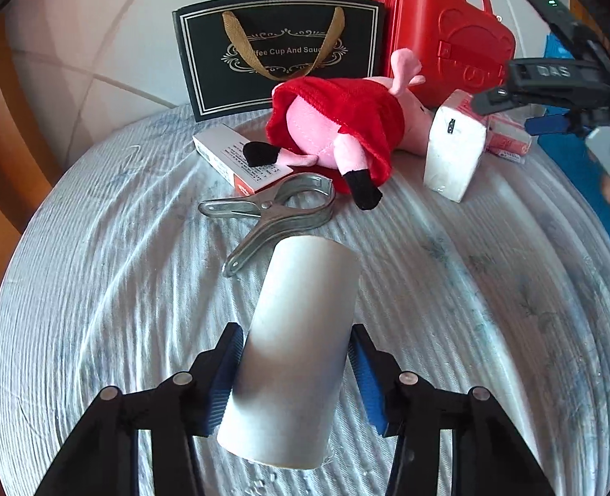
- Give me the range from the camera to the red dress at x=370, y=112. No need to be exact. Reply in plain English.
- The camera is separated from the red dress at x=370, y=112 by 17 centimeters.
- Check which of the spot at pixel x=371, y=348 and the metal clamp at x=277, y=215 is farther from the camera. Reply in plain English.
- Depth comparison of the spot at pixel x=371, y=348 and the metal clamp at x=277, y=215: the farther is the metal clamp at x=277, y=215.
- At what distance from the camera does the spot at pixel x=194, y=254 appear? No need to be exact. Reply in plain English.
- Relative to the camera, the spot at pixel x=194, y=254 sits at a depth of 18 centimeters.
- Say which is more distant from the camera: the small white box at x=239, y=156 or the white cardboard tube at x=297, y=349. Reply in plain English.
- Between the white cardboard tube at x=297, y=349 and the small white box at x=239, y=156, the one that lies farther from the camera is the small white box.
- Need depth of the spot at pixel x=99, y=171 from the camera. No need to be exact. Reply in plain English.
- From the lens, the spot at pixel x=99, y=171 is about 26 centimeters away.
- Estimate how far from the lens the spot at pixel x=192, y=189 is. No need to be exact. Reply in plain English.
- Judging by eye, the spot at pixel x=192, y=189 is 22 centimeters from the camera.
